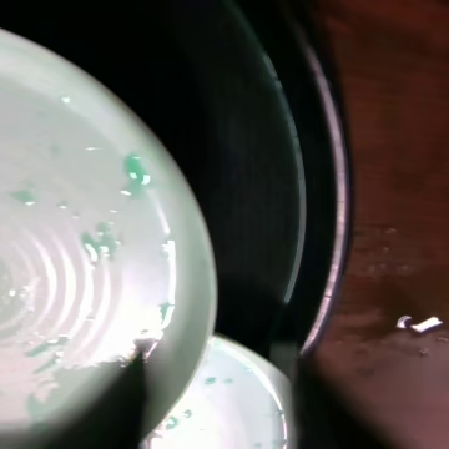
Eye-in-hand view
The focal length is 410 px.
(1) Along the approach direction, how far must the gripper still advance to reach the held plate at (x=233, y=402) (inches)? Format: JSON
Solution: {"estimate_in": 3.4}
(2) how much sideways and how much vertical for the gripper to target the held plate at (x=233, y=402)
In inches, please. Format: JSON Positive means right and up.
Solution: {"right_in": 0.5, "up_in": -4.2}
